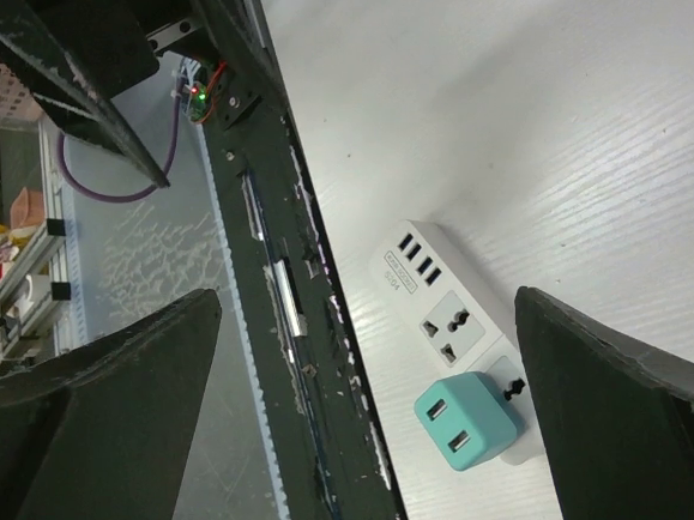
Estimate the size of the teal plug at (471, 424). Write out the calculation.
True size ≈ 4.2 cm
Opposite edges: (441, 379), (493, 457)
Size in the image = √((493 − 441)² + (457 − 379)²) = 94 px
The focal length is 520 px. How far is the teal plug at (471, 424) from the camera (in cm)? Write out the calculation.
Distance from the camera = focal length × true size / size in the image = 520 × 4.2 / 94 = 23.2 cm
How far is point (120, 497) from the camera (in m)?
0.092
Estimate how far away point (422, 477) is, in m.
0.347
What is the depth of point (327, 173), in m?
0.433
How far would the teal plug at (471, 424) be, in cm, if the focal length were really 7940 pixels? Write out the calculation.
Distance from the camera = focal length × true size / size in the image = 7940 × 4.2 / 94 = 354.8 cm
